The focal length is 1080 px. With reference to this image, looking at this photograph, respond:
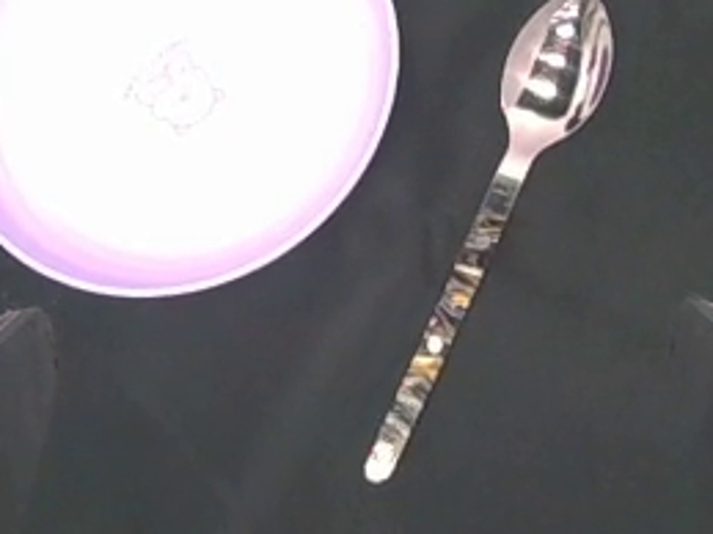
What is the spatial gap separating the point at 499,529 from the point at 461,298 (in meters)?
0.089

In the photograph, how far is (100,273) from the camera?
437 millimetres

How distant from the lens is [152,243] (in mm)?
448

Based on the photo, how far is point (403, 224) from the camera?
440 millimetres

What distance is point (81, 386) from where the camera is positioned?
0.444m

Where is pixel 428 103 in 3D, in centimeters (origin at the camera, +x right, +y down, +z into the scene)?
(3.0, -7.0, 45.2)

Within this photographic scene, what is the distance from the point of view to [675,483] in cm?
39.9

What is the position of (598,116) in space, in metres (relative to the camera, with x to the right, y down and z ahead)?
(0.100, -0.062, 0.439)

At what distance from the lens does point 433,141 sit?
1.467 feet

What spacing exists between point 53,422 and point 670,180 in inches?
10.56

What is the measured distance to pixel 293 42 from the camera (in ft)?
1.515

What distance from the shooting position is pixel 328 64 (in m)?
0.454

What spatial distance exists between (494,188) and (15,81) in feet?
0.712

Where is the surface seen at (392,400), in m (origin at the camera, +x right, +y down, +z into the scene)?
(0.014, 0.051, 0.423)

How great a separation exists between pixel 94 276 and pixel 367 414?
0.122m

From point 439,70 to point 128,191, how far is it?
14.2 cm

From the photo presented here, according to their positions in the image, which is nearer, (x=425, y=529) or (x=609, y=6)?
(x=425, y=529)

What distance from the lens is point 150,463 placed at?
1.417 feet

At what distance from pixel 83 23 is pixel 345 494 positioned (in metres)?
0.239
